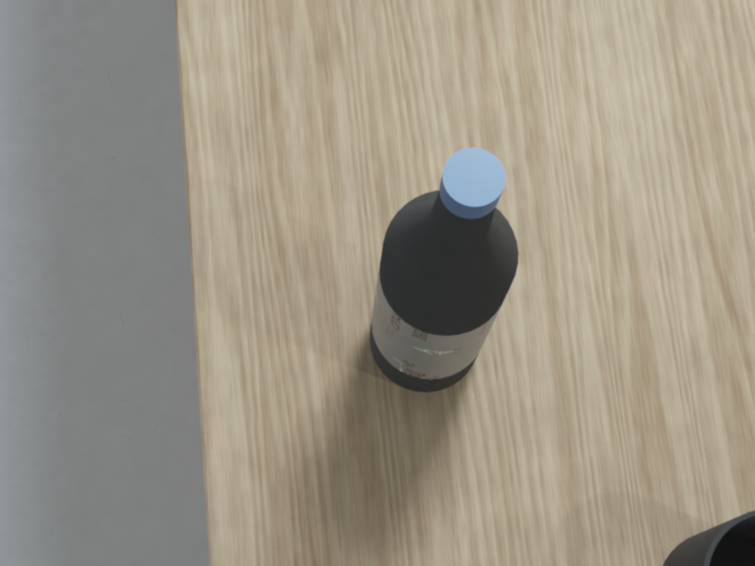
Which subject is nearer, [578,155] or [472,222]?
[472,222]

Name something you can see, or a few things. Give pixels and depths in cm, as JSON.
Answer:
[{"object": "bottle", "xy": [443, 276], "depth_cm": 71.4}]

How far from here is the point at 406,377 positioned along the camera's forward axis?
88.9 cm

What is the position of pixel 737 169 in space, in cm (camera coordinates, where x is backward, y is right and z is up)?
(-97.6, 26.0, 8.2)

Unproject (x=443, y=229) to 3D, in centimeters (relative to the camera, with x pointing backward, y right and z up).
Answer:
(-68.1, 3.3, 2.7)

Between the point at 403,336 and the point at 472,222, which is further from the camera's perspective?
the point at 403,336

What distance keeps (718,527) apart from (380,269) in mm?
257

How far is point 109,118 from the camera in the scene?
1.93 m

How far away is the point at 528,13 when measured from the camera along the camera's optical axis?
1006 millimetres

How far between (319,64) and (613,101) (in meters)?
0.22

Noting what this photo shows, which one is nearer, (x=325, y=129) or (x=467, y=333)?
(x=467, y=333)

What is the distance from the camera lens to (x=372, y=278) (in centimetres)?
94.0

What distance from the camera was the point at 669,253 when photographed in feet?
3.13

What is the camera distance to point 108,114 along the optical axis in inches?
75.88

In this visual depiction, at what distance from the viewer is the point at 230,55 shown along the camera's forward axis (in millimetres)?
985

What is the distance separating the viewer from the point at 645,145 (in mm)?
979

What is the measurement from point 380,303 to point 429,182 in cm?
18.1

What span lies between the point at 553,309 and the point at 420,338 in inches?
7.05
